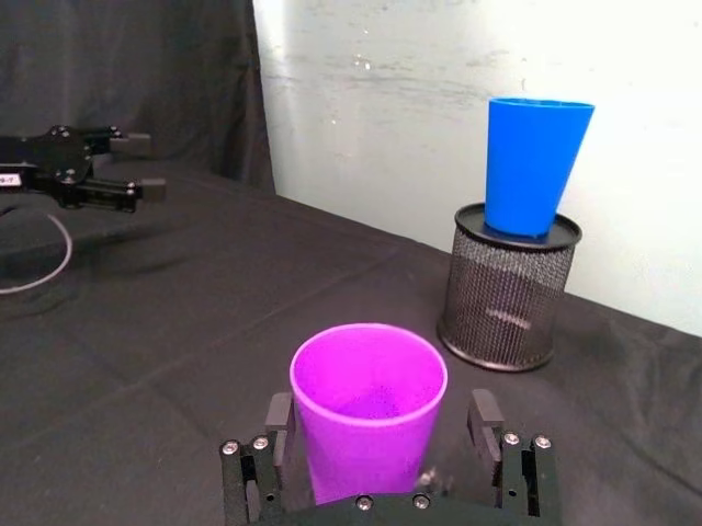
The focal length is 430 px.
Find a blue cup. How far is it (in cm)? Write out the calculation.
Pixel: (534, 136)
Edges: (487, 165), (570, 169)
Span in the image = √((570 - 487)² + (169 - 165)²) = 83 px
Physical span ≈ 5.0 cm
Depth = focal length × physical span / span in the image = 430 × 5.0 / 83 = 25.9 cm
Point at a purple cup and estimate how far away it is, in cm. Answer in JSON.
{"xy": [369, 382], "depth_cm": 21.3}
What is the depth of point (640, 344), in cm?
33.8
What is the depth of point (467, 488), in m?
0.219
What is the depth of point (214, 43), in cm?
85.2
